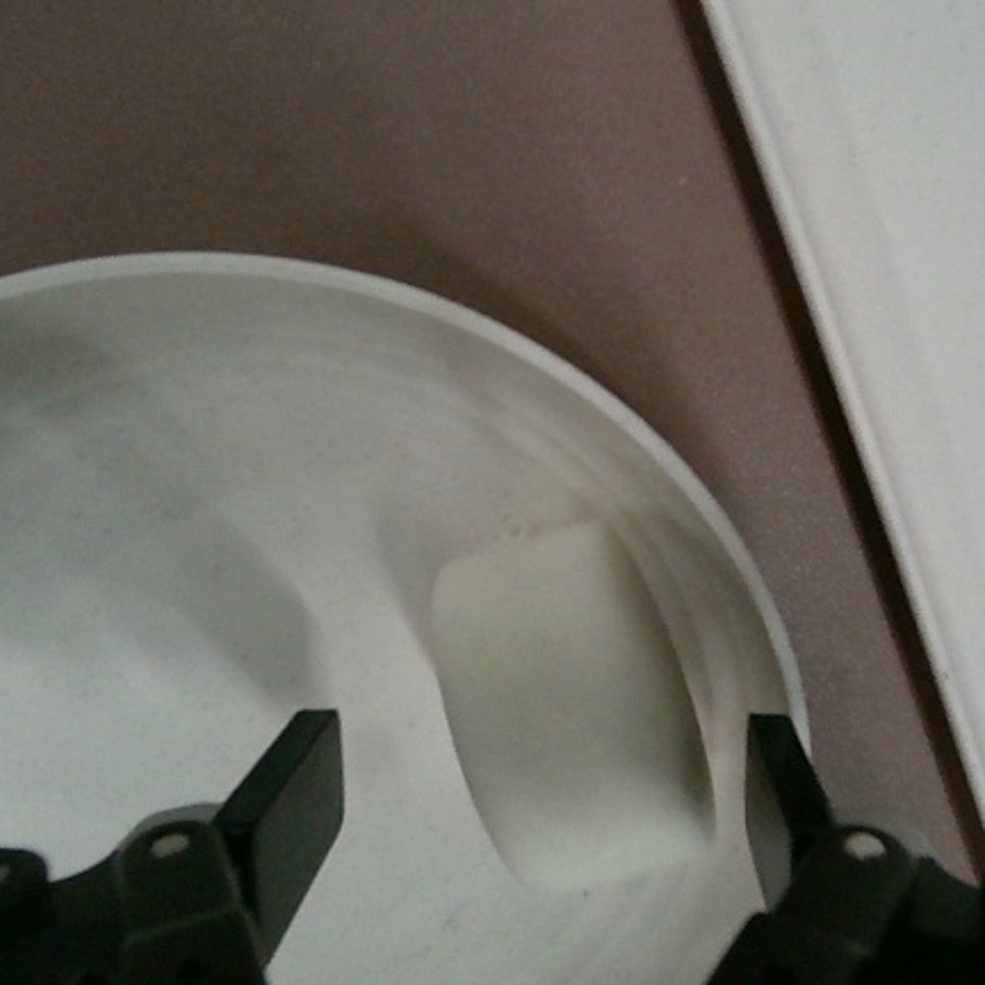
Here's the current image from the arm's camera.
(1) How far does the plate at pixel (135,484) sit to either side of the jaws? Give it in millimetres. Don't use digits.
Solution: left seventy millimetres
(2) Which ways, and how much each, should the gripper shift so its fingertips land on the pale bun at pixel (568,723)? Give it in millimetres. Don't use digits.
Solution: right six millimetres, up eighteen millimetres, back seventeen millimetres
